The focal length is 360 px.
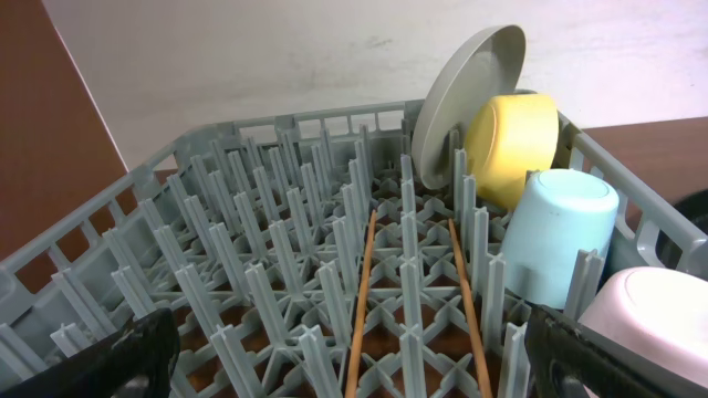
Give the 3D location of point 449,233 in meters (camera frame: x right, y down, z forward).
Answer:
(0.096, 0.035, 0.365)

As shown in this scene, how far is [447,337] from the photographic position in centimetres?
27.2

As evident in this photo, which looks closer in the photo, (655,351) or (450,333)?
(655,351)

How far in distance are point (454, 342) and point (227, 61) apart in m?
0.533

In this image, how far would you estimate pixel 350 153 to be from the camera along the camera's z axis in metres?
0.535

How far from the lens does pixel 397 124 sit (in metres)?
0.526

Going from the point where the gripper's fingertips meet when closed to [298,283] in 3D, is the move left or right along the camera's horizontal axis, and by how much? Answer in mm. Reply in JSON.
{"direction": "left", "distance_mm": 51}

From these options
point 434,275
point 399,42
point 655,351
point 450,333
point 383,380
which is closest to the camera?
point 655,351

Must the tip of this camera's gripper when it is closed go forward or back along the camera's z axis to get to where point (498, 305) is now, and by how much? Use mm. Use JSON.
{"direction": "forward", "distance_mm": 138}

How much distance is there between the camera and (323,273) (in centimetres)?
23.6

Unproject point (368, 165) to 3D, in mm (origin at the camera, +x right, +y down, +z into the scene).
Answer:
(18, -47, 494)

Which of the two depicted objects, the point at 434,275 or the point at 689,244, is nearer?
the point at 689,244

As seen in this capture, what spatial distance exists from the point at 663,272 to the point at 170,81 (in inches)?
26.55

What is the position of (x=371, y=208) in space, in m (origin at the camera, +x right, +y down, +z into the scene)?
(0.019, 0.011, 0.441)

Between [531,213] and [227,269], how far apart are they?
0.836ft

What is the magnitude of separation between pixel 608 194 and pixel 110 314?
0.430 metres

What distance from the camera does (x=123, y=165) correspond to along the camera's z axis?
0.669 metres

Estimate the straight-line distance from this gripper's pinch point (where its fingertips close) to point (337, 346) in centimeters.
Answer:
19.0

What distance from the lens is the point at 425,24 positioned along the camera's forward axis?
1.717 feet

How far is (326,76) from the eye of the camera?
0.577 meters

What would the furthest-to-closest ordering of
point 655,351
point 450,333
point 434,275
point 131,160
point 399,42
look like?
point 131,160, point 399,42, point 434,275, point 450,333, point 655,351

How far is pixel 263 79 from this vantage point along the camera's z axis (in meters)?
0.588

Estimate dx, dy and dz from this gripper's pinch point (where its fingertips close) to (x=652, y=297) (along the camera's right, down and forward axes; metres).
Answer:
(0.138, 0.012, 0.069)

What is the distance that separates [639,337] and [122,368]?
0.626 feet

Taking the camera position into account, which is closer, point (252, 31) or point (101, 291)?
point (101, 291)

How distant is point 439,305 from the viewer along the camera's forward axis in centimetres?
29.4

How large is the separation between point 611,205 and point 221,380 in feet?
0.988
